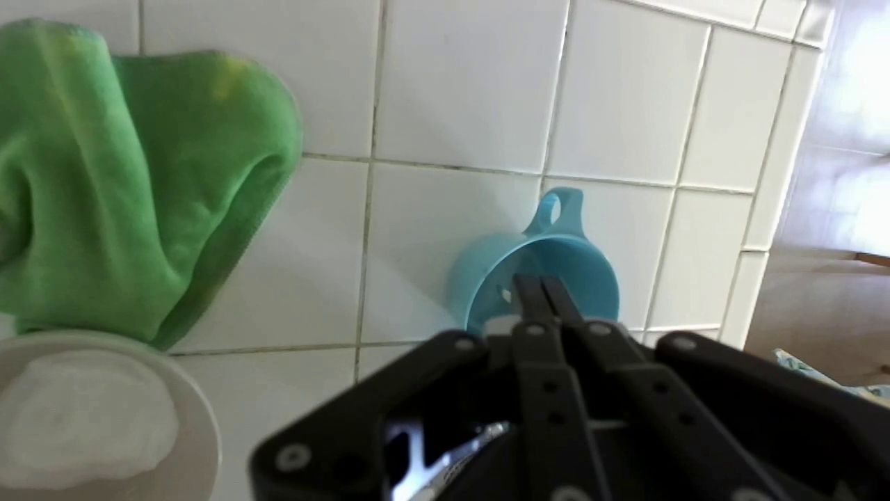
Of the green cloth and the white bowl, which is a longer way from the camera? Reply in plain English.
Comparing the green cloth with the white bowl, the object at greater depth is the white bowl.
